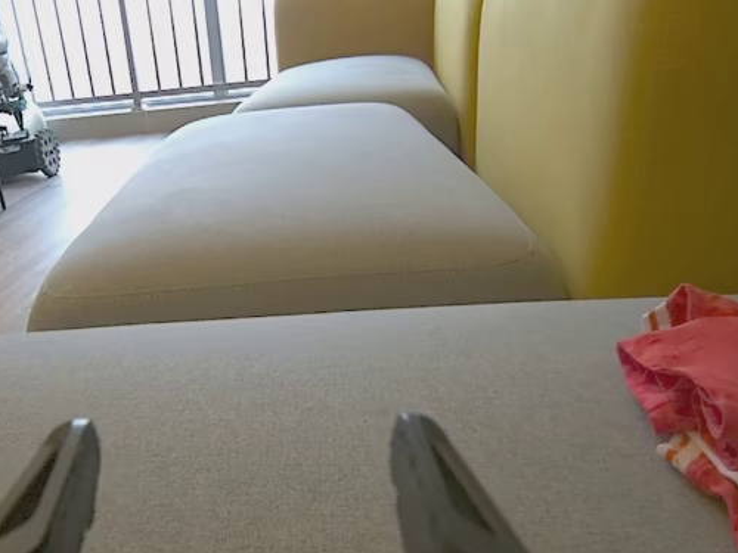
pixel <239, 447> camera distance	34.5 cm
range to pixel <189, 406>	38.7 cm
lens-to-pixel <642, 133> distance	69.5 cm
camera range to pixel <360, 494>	31.2 cm
